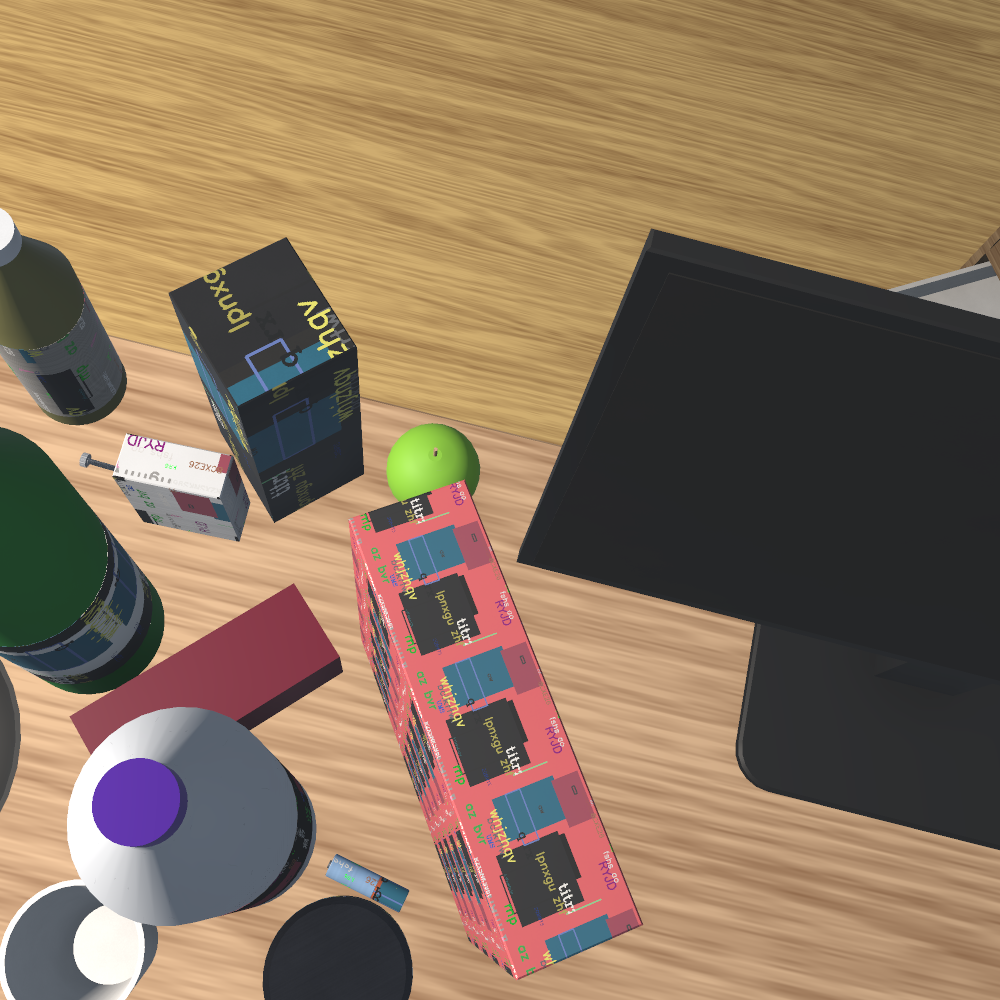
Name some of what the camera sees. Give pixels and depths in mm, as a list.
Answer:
- block (227, 671): 657 mm
- bolt (89, 461): 740 mm

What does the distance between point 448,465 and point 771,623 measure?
8.77 inches

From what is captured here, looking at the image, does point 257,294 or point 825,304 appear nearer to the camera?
point 825,304

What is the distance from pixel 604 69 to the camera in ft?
6.76

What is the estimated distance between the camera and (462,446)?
0.72m

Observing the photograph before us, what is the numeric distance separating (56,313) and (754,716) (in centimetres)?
49.6

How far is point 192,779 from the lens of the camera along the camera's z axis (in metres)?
0.42

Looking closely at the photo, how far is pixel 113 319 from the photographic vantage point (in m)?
1.81

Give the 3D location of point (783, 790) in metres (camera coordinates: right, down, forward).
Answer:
(0.182, 0.186, 0.711)

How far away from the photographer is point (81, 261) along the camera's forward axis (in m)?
1.83

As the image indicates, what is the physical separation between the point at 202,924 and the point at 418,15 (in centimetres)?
181.2

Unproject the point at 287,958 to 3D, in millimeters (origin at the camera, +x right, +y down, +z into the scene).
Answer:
(-121, 260, 629)

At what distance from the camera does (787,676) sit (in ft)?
2.41

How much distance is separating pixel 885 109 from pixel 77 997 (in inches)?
80.25

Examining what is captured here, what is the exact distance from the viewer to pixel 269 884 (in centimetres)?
52.2

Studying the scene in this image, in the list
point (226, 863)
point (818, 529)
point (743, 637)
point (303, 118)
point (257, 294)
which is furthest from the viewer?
point (303, 118)

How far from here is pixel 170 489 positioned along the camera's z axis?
65.4 centimetres

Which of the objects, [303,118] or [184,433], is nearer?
[184,433]
